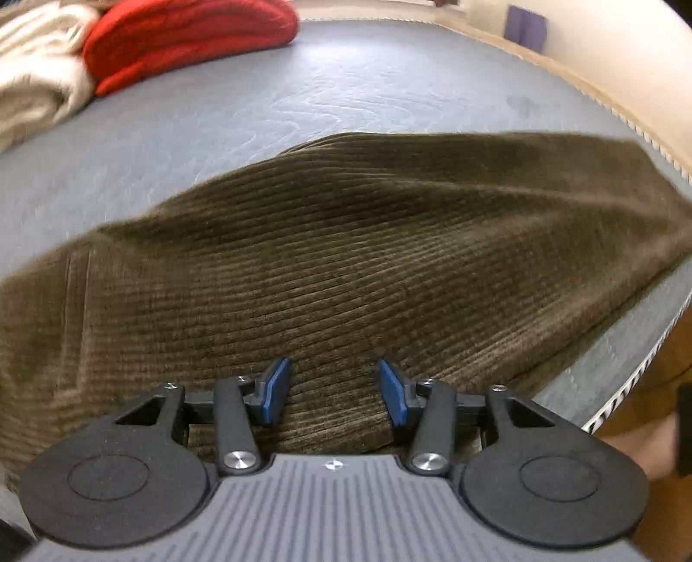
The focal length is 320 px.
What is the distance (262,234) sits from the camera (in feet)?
0.593

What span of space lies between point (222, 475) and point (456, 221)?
0.626ft

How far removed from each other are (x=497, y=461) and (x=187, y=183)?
0.325 meters

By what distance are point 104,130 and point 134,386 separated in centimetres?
52.8

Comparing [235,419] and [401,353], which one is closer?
[235,419]

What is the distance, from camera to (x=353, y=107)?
0.391m

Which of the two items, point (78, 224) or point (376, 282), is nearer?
point (376, 282)

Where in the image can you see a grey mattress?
(302, 95)

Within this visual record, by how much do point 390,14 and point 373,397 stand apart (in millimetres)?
1593

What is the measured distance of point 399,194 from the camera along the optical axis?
0.644 feet

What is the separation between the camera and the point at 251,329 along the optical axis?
0.157m

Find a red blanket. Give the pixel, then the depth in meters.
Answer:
(181, 39), 0.534 meters

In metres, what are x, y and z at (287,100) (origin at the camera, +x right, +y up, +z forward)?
(-0.077, 0.271, 0.406)

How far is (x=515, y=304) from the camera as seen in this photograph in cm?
17.4

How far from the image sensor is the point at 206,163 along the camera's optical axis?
0.303 m

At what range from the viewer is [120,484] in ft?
0.148

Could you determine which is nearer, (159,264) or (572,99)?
(159,264)

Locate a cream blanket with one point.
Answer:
(34,73)

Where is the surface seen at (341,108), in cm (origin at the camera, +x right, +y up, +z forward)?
(0.1, 24.4, 38.8)

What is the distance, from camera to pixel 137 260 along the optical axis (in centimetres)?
16.4
